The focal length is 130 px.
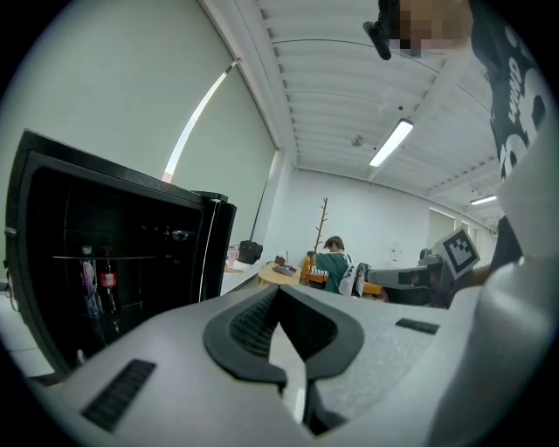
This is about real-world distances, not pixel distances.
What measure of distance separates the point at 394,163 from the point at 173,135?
3.64 m

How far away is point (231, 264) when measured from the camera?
1.58m

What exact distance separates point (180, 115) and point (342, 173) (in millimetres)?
3428

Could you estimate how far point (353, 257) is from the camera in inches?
113.19

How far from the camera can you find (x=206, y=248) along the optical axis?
11.70 inches

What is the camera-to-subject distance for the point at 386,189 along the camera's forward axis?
2.87m

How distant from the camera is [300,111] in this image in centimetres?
177.9

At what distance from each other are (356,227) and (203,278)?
337.3 centimetres

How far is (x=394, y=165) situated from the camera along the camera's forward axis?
2.24m

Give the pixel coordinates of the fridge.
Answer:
[53,262]

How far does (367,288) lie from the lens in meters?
2.22

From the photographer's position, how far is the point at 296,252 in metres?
3.20

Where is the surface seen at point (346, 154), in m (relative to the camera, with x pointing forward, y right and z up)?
(2.553, 1.502, 1.496)

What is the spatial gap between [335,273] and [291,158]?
2.65 meters

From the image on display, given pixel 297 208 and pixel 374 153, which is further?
pixel 297 208

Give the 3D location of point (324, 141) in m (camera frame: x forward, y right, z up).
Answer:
(2.396, 0.945, 1.641)

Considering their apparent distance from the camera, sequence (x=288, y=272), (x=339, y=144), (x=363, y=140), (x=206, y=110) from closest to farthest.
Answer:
(x=206, y=110) < (x=288, y=272) < (x=363, y=140) < (x=339, y=144)

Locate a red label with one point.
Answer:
[106,282]

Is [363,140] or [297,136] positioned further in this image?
[297,136]
